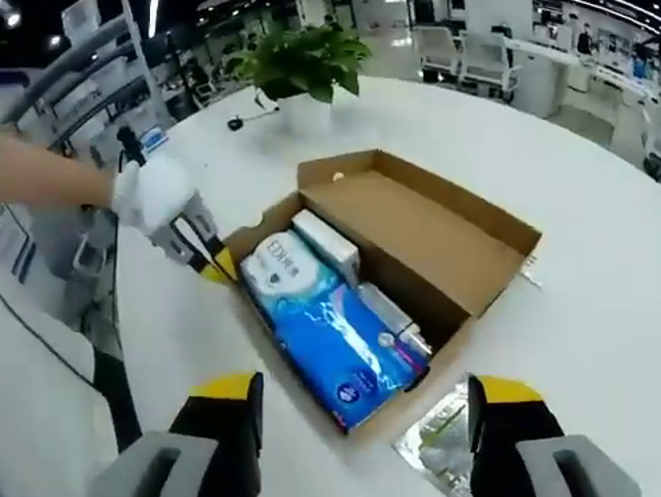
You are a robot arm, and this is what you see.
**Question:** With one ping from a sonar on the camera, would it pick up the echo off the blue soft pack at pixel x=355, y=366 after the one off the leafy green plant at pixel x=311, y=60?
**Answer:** no

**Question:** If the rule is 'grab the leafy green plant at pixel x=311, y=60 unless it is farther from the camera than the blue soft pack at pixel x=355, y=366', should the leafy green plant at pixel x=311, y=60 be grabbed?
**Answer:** no

